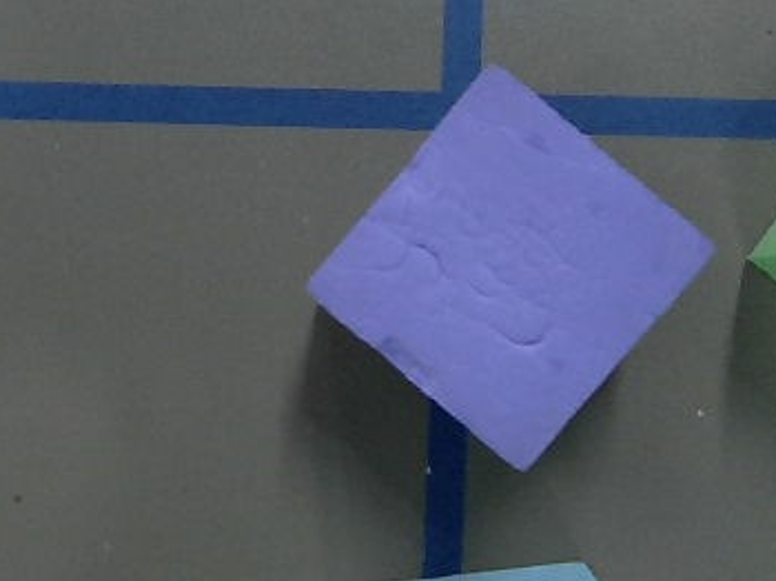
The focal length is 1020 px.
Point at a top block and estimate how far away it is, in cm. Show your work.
Position in the image: (513, 262)
Endpoints: (413, 382), (604, 155)
Size in pixels = sqrt((604 - 413)^2 + (382 - 155)^2) = 297 px
Real size: about 6.0 cm
Distance = focal length * real size / size in pixels = 1020 * 6.0 / 297 = 20.6 cm
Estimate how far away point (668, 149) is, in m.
0.264
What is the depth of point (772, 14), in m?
0.265
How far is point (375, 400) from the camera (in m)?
0.264
